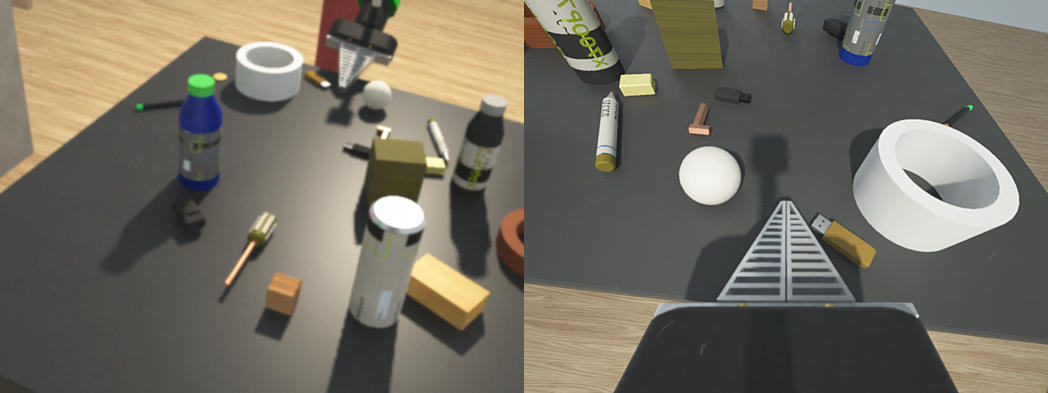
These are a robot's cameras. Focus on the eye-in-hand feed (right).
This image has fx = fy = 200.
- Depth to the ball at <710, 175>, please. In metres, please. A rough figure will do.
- 0.13 metres
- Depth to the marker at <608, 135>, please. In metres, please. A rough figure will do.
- 0.17 metres
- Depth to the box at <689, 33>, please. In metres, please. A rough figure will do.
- 0.23 metres
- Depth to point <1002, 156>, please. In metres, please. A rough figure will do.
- 0.24 metres
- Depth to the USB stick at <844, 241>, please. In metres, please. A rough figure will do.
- 0.15 metres
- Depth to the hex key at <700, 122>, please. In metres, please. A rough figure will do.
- 0.20 metres
